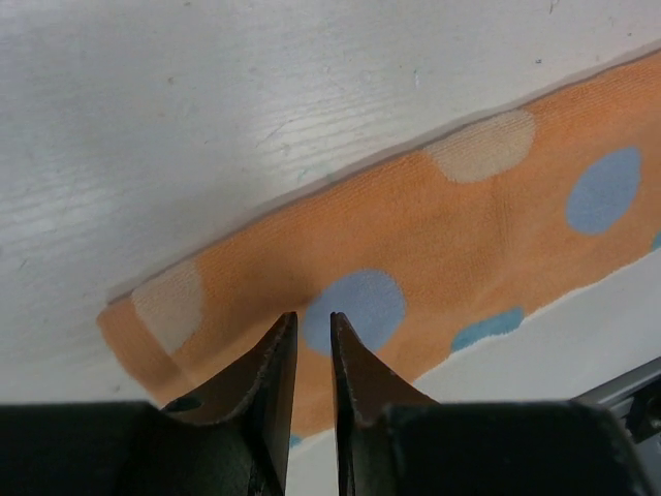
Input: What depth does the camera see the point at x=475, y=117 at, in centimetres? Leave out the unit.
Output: 15.5
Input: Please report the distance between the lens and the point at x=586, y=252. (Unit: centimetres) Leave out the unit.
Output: 21.3
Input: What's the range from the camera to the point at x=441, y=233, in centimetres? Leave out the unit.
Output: 17.0
